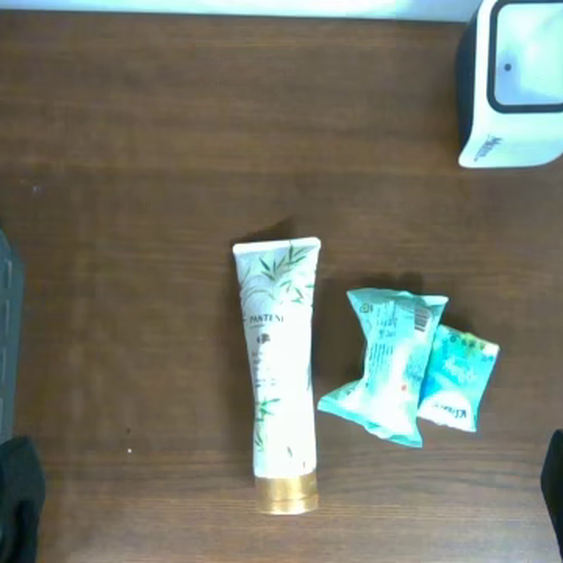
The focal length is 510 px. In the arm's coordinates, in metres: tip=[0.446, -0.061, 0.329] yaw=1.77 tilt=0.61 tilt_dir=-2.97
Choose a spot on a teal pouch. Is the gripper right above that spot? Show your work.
Teal pouch: at (374, 401)
Spot straight below the gripper: (286, 384)
Error right in the picture ≈ 0.067 m
Error up in the picture ≈ -0.011 m
Picture right, in the arm's axes = (cos(yaw), sin(yaw)) = (cos(1.77), sin(1.77)) = (-0.198, 0.980)
Picture up, in the arm's axes = (-sin(yaw), cos(yaw)) = (-0.980, -0.198)
Move = error right * picture right + error up * picture up = 0.067 * (-0.198, 0.980) + (-0.011) * (-0.980, -0.198) = (-0.002, 0.068) m
New position = tip + move = (0.446, -0.061) + (-0.002, 0.068) = (0.444, 0.007) m
Length of the move = sqrt((-0.002)^2 + 0.068^2) = 0.068 m
Lined up (within 0.02 m)? 0.068 >= 0.02, so no
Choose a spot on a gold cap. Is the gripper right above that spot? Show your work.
Gold cap: at (286, 494)
Spot straight below the gripper: (286, 384)
Error right in the picture ≈ 0.002 m
Error up in the picture ≈ -0.081 m
Picture right, in the arm's axes = (cos(yaw), sin(yaw)) = (cos(1.77), sin(1.77)) = (-0.198, 0.980)
Picture up, in the arm's axes = (-sin(yaw), cos(yaw)) = (-0.980, -0.198)
Move = error right * picture right + error up * picture up = 0.002 * (-0.198, 0.980) + (-0.081) * (-0.980, -0.198) = (0.079, 0.018) m
New position = tip + move = (0.446, -0.061) + (0.079, 0.018) = (0.525, -0.043) m
Length of the move = sqrt(0.079^2 + 0.018^2) = 0.081 m
Lined up (within 0.02 m)? 0.081 >= 0.02, so no
